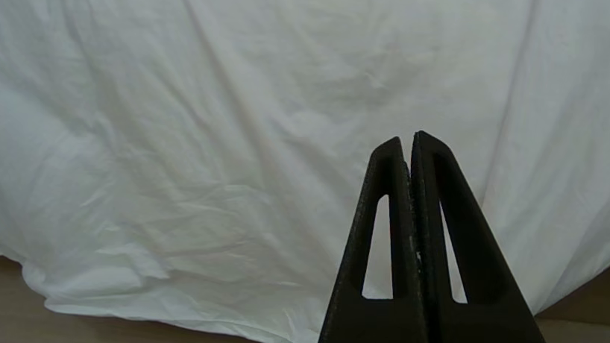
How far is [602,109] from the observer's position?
1.251 feet

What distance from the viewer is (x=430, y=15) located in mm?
450

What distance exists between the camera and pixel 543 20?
413mm

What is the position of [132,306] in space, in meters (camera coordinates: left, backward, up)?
(0.210, -0.623, -0.167)

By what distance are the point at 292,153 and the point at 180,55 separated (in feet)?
0.488

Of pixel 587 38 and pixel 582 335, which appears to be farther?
pixel 582 335

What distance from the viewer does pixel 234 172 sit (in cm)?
51.0

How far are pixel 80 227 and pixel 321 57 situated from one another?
14.01 inches

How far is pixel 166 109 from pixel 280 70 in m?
0.126

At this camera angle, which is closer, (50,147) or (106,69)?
(106,69)

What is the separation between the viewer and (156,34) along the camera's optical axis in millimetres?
506

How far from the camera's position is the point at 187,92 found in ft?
1.659

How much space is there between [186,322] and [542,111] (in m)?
0.482

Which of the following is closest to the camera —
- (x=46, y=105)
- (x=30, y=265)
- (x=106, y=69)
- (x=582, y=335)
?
(x=106, y=69)

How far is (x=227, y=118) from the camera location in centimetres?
49.9

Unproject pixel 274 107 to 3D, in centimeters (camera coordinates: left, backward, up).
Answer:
(2.9, -48.6, 6.3)

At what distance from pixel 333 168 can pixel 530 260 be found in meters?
0.208

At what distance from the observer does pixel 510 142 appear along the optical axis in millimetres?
423

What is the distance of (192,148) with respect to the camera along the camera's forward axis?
51.7cm

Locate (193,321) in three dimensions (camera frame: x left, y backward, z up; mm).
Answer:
(137, -624, -188)

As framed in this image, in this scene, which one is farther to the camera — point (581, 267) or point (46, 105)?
point (46, 105)

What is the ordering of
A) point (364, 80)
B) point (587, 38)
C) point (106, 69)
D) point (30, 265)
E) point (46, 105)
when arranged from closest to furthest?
point (587, 38)
point (364, 80)
point (106, 69)
point (46, 105)
point (30, 265)

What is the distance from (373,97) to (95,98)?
303mm
